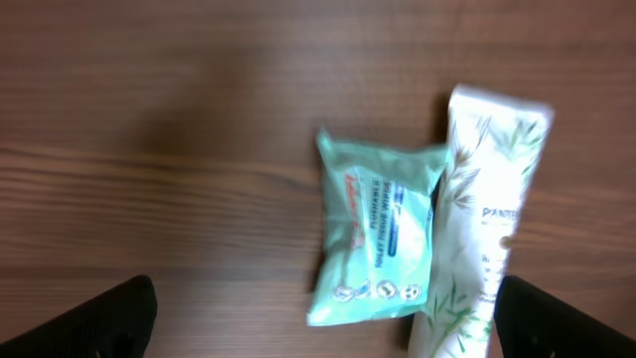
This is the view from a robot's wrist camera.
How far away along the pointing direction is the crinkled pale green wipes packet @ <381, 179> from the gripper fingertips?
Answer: 0.091 m
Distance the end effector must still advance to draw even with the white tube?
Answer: 0.120 m
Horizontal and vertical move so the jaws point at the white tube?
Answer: right 0.111 m, up 0.017 m
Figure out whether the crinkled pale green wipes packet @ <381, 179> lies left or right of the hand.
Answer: right
